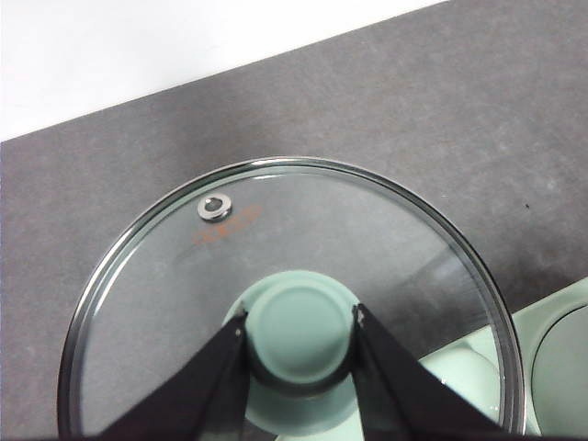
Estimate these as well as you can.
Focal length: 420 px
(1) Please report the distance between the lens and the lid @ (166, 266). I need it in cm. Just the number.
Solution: 16.8
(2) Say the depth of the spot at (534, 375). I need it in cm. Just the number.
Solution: 30.8
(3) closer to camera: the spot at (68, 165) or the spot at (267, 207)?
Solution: spot at (267, 207)
